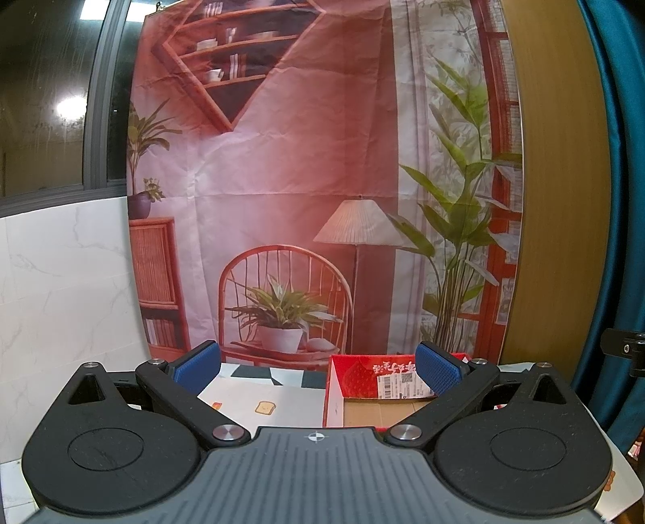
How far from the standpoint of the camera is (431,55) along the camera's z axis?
0.650 meters

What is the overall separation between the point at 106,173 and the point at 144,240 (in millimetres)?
498

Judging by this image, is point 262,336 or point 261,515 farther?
point 262,336

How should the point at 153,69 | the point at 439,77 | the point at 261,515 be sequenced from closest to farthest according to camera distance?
the point at 261,515 < the point at 439,77 < the point at 153,69

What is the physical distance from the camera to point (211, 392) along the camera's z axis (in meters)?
0.674

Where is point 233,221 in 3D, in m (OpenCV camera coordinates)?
(-0.241, -0.144, 0.839)

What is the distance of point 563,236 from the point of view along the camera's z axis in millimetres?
648

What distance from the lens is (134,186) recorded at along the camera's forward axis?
2.759 ft

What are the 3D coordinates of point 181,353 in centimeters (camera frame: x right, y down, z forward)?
(-48.4, 29.3, 97.1)

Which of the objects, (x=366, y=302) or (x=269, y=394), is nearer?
(x=269, y=394)

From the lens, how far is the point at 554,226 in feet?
2.185

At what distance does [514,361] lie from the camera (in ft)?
2.660

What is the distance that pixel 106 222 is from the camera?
94.8 centimetres

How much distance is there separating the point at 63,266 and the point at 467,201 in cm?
137.3

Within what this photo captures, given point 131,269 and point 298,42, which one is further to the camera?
point 131,269

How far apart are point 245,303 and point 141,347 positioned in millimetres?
628

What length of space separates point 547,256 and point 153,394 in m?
0.958

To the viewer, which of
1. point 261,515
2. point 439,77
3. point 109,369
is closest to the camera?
point 261,515

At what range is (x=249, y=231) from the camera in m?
0.842

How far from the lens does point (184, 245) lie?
0.873m

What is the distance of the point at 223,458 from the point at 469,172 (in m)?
0.863

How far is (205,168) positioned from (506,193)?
2.877 ft

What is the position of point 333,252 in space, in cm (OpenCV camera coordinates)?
(4.3, -5.1, 83.0)
